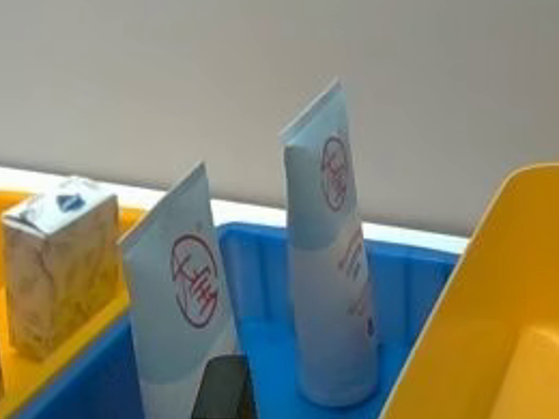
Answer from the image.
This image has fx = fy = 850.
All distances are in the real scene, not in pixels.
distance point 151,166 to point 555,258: 379 mm
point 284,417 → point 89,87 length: 370 mm
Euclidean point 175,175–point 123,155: 48 mm
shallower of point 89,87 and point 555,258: point 555,258
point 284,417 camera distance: 447 mm
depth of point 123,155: 733 mm
